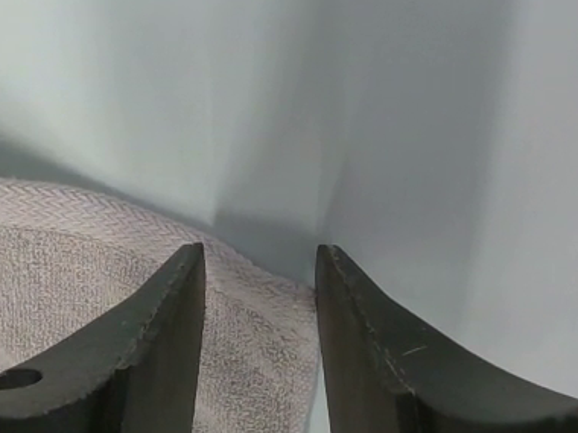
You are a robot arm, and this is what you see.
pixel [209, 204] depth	17.3 centimetres
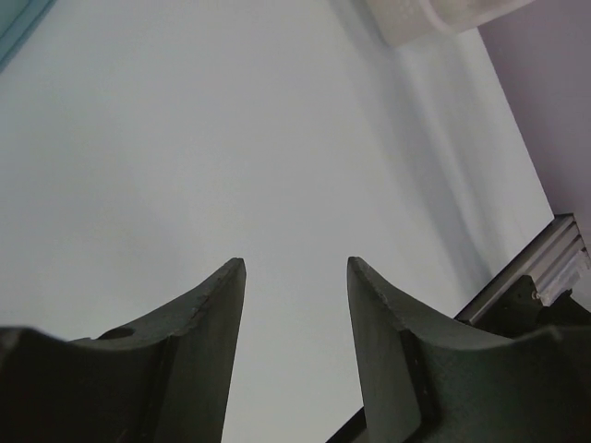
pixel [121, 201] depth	33.8 centimetres
